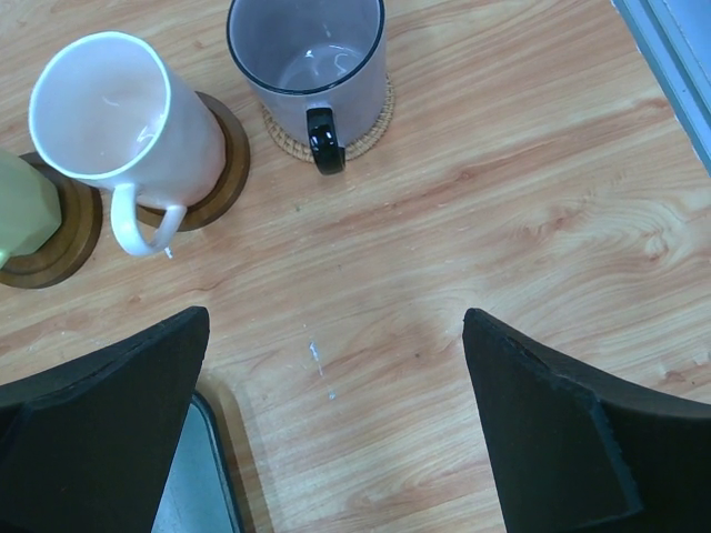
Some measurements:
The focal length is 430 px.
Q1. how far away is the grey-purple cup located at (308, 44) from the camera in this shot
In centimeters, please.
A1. Depth: 30.6cm.

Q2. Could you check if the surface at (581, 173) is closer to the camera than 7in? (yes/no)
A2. no

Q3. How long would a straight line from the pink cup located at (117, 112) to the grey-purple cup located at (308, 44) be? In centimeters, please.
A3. Around 14.0cm.

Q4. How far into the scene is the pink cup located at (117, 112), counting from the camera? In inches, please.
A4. Looks like 11.4in.

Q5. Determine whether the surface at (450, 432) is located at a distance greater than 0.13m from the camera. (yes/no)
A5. yes

